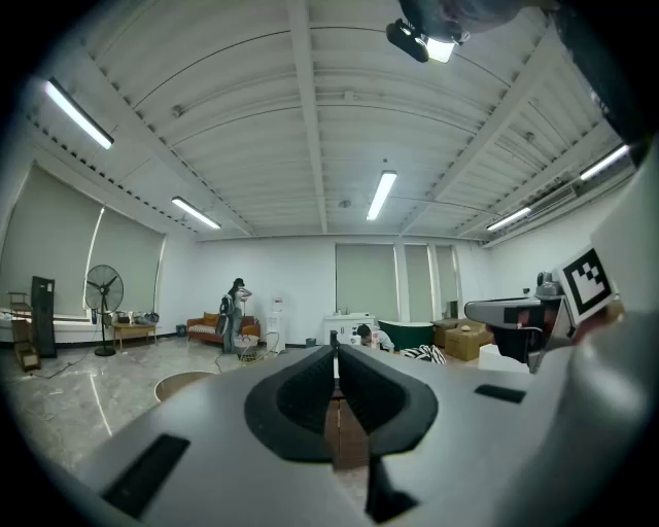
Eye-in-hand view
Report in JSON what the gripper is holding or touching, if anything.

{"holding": null, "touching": null}

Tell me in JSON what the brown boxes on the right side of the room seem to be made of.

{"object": "brown boxes", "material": "cardboard"}

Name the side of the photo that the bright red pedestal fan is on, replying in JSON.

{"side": "left", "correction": "the pedestal fan is black, not bright red"}

In this image, is the spot at x=463, y=184 over 3 feet away from the camera? (Y/N)

Y

Could you figure out which of the spot at x=212, y=319 and the spot at x=343, y=120 is farther away?

the spot at x=212, y=319

Camera-to-spot at x=206, y=313 range? [feet] A rough figure will do.

10 feet

Which is farther from the spot the photo was taken from, the standing person near x=236, y=309 or the spot at x=281, y=225?

the spot at x=281, y=225

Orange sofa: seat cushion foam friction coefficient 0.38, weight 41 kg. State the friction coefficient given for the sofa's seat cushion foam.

The friction coefficient given for the sofa's seat cushion foam is 0.38.

